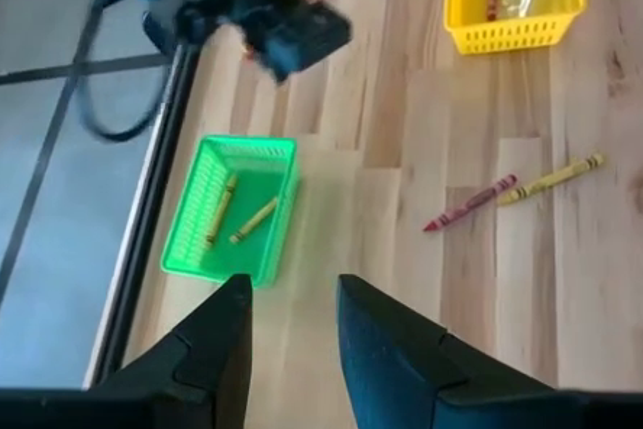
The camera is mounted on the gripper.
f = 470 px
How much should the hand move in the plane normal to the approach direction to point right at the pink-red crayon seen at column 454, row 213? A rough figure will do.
You'd move 170 mm right and 88 mm down.
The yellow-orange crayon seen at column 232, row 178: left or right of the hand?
From what I can see, left.
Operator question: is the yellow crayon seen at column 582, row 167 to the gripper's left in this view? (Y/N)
N
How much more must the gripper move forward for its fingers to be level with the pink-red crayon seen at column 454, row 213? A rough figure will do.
Approx. 309 mm.
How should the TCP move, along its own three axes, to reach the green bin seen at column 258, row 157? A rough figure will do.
The fingertips will meet the green bin seen at column 258, row 157 after a gripper-frame move of 9 mm left, 56 mm down and 395 mm forward.
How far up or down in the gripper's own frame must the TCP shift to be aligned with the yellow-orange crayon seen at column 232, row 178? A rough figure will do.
Go 85 mm down.
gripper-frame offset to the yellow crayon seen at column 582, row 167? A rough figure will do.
The gripper should go 269 mm right, 41 mm down and 294 mm forward.
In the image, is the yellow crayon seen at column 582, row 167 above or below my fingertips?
In the image, the yellow crayon seen at column 582, row 167 is above the fingertips.
